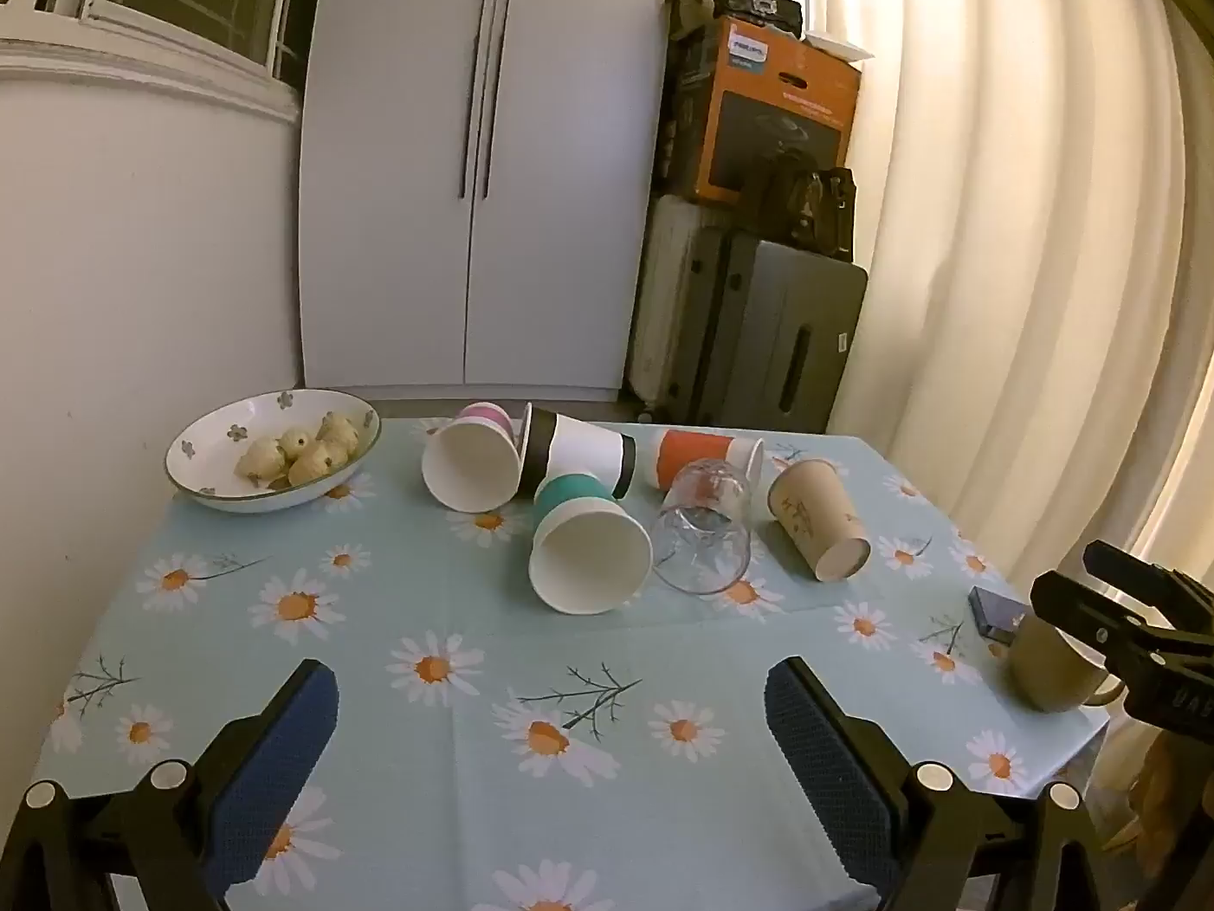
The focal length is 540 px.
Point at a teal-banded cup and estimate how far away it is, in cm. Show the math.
Position in the image: (593, 556)
Endpoints: (533, 539), (651, 549)
Span in the image = sqrt((651 - 533)^2 + (549 - 539)^2) = 118 px
True span ≈ 7.2 cm
Distance from the camera = focal length * true span / span in the image = 540 * 7.2 / 118 = 32.9 cm
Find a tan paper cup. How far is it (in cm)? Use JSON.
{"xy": [810, 501], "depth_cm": 39.2}
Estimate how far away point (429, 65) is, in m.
1.03
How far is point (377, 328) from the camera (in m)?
1.45
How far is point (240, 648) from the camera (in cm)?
27.8
